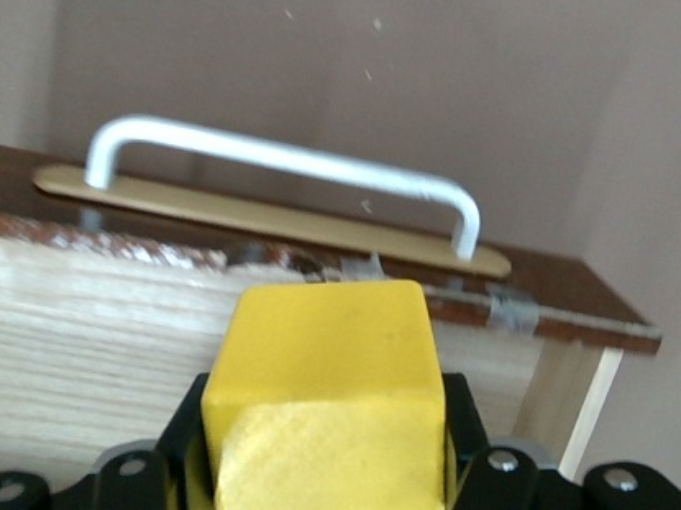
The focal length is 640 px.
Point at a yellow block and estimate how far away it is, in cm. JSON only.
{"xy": [324, 423], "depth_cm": 12.2}
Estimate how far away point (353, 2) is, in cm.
38.6
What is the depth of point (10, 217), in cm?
21.5
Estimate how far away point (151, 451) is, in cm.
11.8
